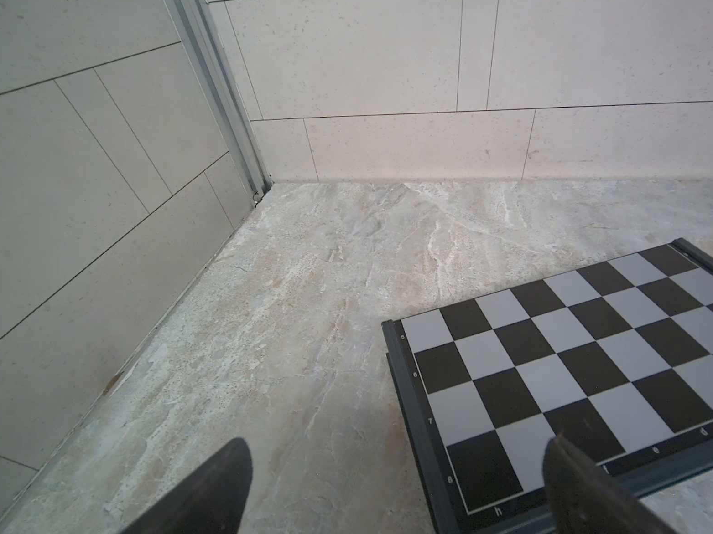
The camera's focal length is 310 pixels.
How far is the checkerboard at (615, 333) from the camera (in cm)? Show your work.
Physical span ~ 12.5 cm
Endpoints: (594, 265), (656, 459)
Apparent span = sqrt((656 - 594)**2 + (459 - 265)**2) = 204 px
Depth = focal length * physical span / apparent span = 310 * 12.5 / 204 = 19.0 cm
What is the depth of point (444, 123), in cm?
40.1
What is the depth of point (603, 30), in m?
0.320
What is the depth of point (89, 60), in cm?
26.6
